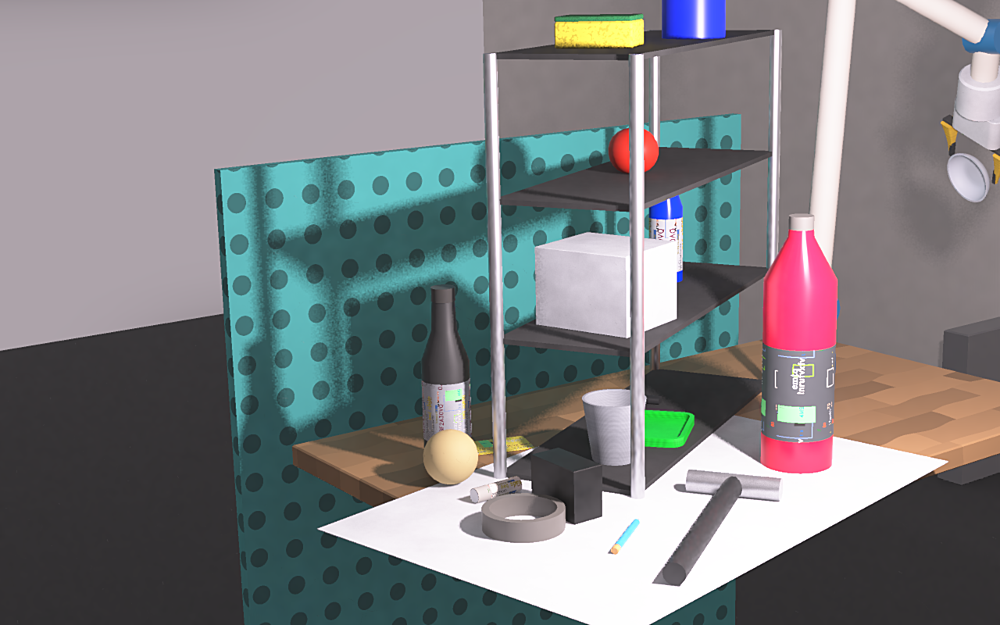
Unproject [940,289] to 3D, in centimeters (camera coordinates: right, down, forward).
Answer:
(133.7, -7.0, 462.5)

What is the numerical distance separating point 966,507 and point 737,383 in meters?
2.079

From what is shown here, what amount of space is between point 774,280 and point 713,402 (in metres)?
0.354

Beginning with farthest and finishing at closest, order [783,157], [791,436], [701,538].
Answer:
[783,157] > [791,436] > [701,538]

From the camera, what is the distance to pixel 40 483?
173.92 inches

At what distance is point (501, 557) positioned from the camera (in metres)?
1.619

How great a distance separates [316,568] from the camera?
2243mm

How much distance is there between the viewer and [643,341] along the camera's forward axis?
174.2 cm

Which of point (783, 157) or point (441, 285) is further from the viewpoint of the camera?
point (783, 157)

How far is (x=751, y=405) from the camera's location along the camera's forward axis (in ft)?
7.034

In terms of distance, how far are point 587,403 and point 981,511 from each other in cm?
248.1

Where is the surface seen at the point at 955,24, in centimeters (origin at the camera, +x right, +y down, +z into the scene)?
(66.6, -42.1, 222.8)

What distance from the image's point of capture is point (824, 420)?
1847 millimetres

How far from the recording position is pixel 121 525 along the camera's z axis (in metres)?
4.074

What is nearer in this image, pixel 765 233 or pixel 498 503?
pixel 498 503

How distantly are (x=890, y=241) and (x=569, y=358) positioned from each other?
101.99 inches

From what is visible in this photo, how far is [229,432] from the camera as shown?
4.861 meters

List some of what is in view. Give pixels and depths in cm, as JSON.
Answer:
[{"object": "bottle", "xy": [798, 355], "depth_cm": 182.1}, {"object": "pen", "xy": [625, 537], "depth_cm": 164.6}]
